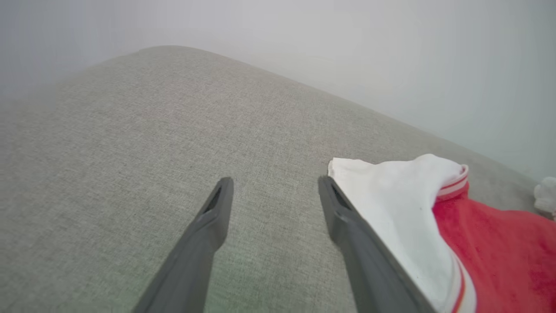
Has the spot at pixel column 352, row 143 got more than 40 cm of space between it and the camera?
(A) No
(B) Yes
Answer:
A
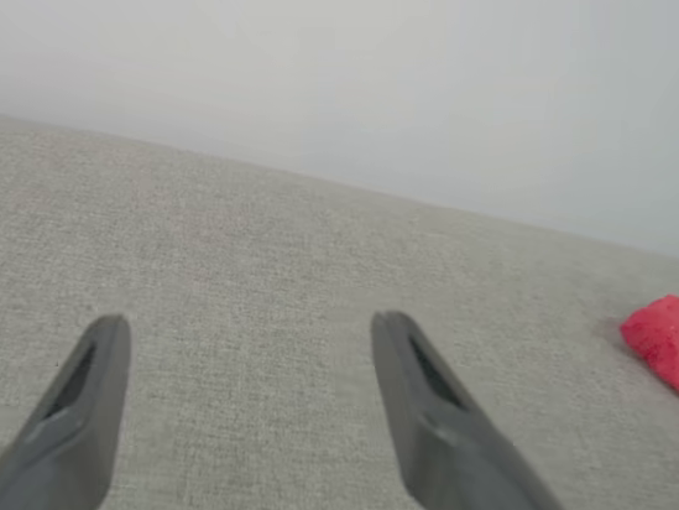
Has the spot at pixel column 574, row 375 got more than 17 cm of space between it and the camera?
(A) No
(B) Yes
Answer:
B
